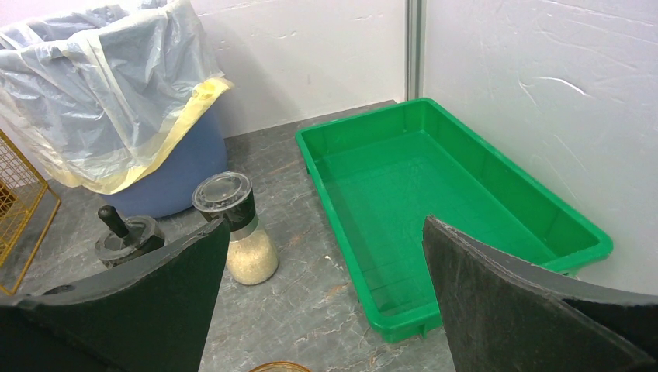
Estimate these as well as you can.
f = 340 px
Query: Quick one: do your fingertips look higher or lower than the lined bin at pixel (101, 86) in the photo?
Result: lower
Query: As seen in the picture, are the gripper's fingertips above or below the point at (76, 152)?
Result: below
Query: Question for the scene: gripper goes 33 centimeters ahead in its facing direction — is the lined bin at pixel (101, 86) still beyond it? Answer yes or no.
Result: no
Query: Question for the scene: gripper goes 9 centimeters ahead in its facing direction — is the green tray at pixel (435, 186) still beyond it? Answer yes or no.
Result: yes
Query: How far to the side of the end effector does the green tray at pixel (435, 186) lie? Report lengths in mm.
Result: right by 163 millimeters
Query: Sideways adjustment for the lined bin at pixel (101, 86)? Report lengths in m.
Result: left by 0.237 meters
